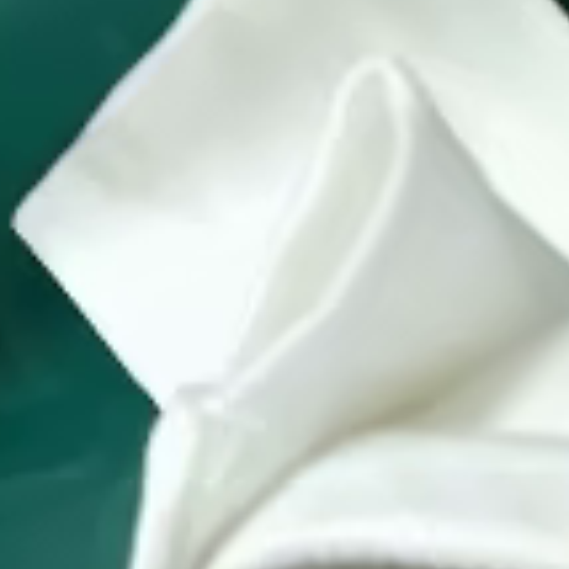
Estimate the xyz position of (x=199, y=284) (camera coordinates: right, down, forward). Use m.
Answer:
(-0.029, 0.000, 0.422)

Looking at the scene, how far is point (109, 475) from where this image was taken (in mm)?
433

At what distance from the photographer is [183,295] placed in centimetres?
42.4

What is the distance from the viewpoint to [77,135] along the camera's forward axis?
46.8 cm

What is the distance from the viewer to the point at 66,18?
1.579ft

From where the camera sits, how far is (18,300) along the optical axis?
0.466 meters

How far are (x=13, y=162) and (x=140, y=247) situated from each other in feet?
0.258

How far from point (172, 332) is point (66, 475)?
7.0 centimetres

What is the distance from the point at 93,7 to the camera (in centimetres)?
47.7

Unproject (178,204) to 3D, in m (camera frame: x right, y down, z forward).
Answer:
(-0.037, -0.028, 0.433)

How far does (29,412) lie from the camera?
1.490ft

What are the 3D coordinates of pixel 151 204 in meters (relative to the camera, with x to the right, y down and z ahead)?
(-0.047, -0.028, 0.438)

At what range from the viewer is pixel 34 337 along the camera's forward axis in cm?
46.0

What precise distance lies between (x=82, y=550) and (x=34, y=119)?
0.169m

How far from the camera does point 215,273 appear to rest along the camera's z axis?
420 mm

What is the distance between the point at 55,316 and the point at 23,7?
12.7 cm
